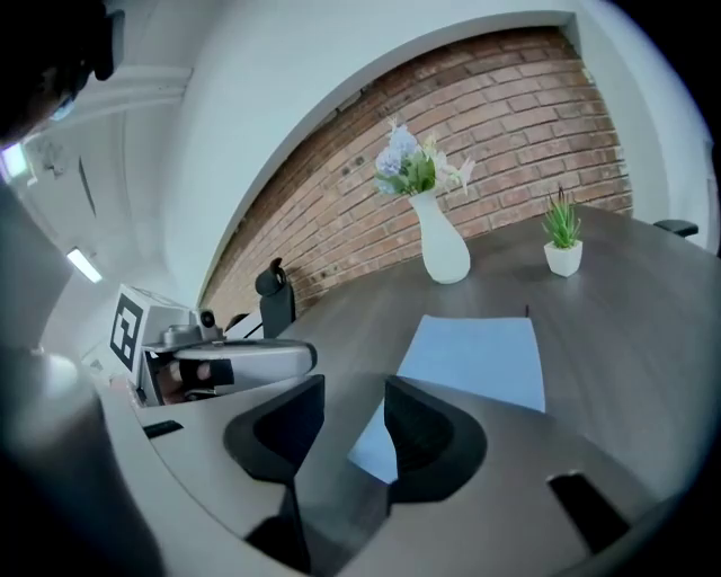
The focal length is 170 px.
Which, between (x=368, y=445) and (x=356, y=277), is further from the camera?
(x=356, y=277)

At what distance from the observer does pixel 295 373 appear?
0.384ft

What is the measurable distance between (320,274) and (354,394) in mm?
771

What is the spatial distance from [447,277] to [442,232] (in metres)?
0.099

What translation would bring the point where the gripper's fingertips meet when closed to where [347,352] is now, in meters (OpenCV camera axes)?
(-0.010, 0.067, 0.221)

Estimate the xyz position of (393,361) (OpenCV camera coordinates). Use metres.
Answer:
(0.057, 0.106, 0.246)

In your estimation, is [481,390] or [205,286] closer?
[481,390]

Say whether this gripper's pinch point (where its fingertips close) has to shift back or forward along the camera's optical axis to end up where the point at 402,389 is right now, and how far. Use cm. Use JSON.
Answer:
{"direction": "back", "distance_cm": 3.2}

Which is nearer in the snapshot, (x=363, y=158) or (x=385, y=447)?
(x=385, y=447)

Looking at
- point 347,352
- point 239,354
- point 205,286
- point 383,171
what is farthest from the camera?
point 205,286

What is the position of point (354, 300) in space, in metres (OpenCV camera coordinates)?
(-0.007, 0.029, 0.579)

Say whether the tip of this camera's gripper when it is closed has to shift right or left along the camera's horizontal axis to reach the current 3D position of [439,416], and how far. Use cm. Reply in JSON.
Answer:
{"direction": "right", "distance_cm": 3.8}

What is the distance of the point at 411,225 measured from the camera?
61.8cm

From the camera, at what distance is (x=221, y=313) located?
2.081 m

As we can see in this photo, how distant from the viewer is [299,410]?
70mm

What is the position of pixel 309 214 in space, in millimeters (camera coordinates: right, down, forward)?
(-231, -381, 778)

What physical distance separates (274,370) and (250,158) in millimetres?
948

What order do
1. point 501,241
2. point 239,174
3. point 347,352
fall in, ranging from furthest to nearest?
1. point 239,174
2. point 501,241
3. point 347,352

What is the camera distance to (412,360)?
223mm

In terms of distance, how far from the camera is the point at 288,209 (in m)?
0.807

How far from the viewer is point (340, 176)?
0.630m

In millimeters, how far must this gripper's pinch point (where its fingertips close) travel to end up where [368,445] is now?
119

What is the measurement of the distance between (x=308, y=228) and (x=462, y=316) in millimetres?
794

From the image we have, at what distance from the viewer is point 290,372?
11.5 cm

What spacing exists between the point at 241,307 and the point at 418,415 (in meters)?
1.994

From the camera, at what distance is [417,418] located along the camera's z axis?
62 mm

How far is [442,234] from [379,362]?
27.9 centimetres
